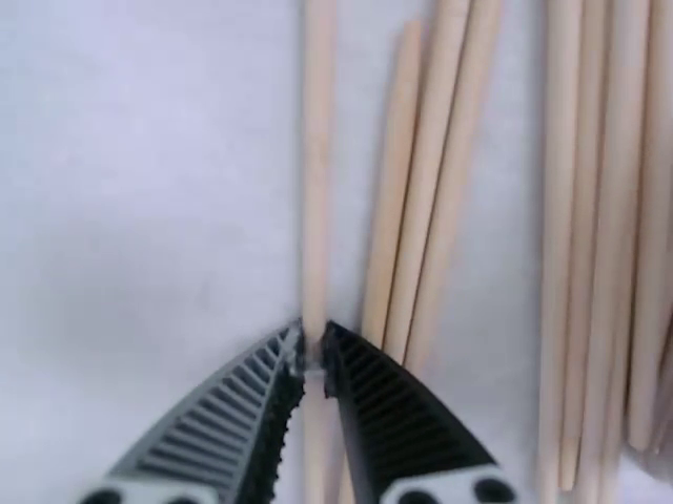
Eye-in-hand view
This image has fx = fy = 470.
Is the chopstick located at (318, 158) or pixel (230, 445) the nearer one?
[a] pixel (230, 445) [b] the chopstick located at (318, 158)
a
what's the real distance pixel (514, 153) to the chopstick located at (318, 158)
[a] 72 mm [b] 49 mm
b
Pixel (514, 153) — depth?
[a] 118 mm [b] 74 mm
a
